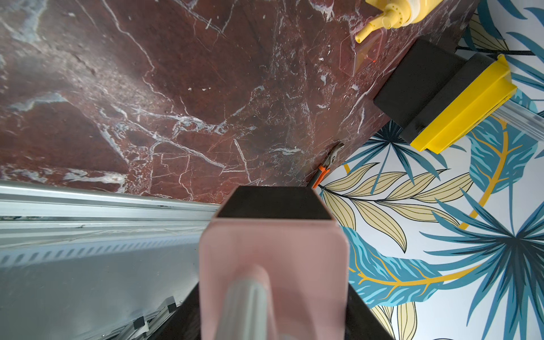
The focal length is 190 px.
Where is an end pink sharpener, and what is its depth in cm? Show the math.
Pixel: (274, 249)
Endpoints: (199, 263), (348, 263)
Apparent span = 348 - 199 = 149 px
Physical span ≈ 5.2 cm
Depth = focal length * physical span / apparent span = 190 * 5.2 / 149 = 6.6 cm
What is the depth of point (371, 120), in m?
0.569
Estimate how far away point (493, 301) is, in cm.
52.9
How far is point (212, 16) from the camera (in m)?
0.169
